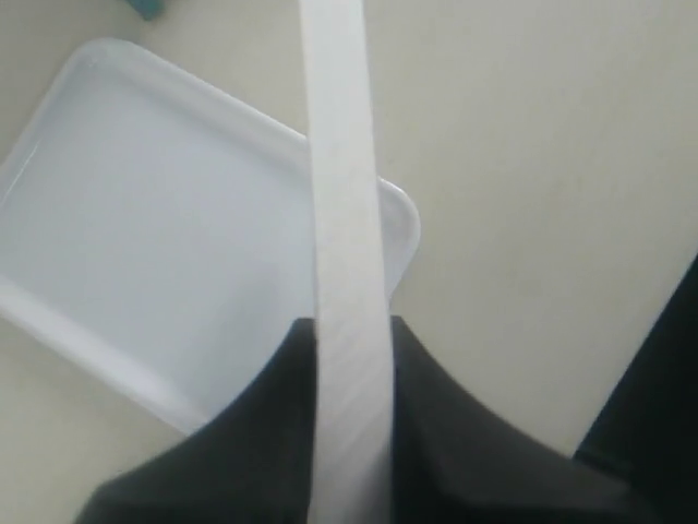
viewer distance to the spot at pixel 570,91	0.346 meters.
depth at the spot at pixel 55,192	0.368 meters.
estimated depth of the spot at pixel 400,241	0.344 meters.
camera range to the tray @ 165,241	0.357 meters.
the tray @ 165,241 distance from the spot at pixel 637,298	0.300 meters.
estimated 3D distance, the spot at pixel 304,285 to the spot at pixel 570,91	0.211 meters.
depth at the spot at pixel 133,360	0.350 meters.
